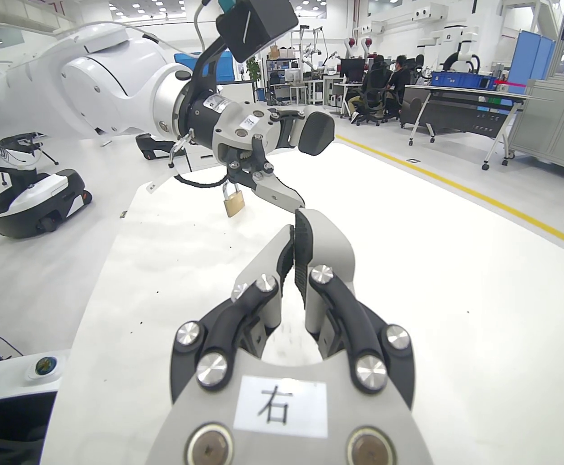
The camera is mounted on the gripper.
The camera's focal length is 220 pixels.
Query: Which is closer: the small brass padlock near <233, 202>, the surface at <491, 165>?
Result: small brass padlock near <233, 202>
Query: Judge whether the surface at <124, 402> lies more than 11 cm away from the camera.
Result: yes
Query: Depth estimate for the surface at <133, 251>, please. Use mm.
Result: 340
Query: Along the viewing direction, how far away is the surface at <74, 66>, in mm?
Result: 170
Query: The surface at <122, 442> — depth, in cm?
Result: 14.8
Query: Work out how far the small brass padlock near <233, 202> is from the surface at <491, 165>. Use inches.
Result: 117.6
